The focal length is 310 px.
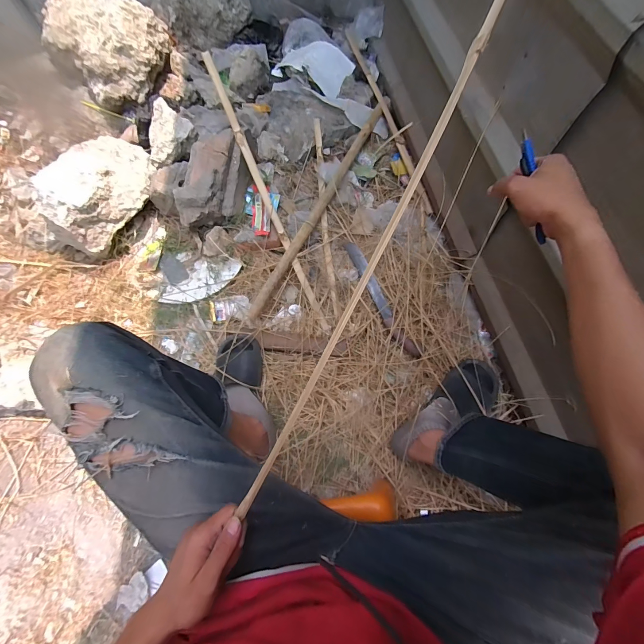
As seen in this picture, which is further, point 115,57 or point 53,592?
point 115,57

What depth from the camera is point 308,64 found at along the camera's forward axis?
1.131 m

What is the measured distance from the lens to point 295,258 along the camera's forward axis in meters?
0.937

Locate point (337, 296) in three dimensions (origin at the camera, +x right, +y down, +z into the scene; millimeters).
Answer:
(45, -77, 935)

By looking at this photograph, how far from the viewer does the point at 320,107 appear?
1.095 m

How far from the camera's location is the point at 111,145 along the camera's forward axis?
96.2cm

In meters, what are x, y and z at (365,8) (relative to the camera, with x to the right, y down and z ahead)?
(0.170, -1.220, 1.222)

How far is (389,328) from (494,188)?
47.6 centimetres

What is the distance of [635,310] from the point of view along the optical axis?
0.302 metres

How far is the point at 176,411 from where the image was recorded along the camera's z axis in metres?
0.415

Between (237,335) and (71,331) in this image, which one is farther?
(237,335)

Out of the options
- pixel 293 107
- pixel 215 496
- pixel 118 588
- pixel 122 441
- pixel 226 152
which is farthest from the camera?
pixel 293 107

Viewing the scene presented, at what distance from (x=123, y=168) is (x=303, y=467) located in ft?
3.254

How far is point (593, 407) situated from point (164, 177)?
42.18 inches

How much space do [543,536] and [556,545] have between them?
14 millimetres

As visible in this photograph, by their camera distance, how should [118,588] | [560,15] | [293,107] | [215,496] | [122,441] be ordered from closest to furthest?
[122,441] → [215,496] → [560,15] → [118,588] → [293,107]

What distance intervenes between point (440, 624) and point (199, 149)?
115.2 cm

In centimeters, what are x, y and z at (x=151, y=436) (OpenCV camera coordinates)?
(-21.0, 14.0, 38.6)

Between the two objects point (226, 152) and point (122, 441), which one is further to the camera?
point (226, 152)

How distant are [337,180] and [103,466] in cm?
96.2

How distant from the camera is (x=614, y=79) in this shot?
0.445m

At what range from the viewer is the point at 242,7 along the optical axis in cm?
117.2

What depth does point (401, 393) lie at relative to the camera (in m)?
0.808
